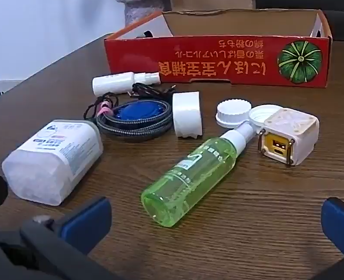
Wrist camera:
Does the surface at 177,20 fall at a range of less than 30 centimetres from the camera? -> nope
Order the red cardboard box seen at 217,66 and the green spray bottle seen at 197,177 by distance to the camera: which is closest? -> green spray bottle
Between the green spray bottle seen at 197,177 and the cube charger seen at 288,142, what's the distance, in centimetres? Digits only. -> 8.5
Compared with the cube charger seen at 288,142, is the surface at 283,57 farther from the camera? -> yep
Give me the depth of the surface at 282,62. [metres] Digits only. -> 0.394
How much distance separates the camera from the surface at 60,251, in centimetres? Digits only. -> 7.4
